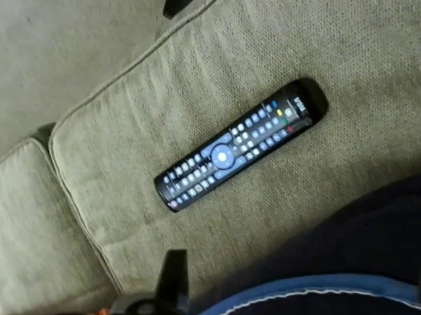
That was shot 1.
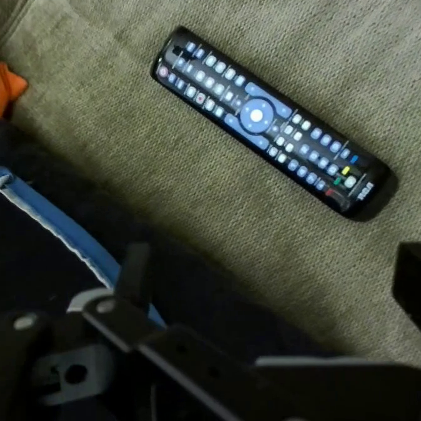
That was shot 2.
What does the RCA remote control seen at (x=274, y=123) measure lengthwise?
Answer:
around 8 inches
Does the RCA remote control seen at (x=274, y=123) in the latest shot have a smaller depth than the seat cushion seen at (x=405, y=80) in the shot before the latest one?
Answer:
yes
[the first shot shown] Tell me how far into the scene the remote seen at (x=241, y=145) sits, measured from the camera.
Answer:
around 17 inches
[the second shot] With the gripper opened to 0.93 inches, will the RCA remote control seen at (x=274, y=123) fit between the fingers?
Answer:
no
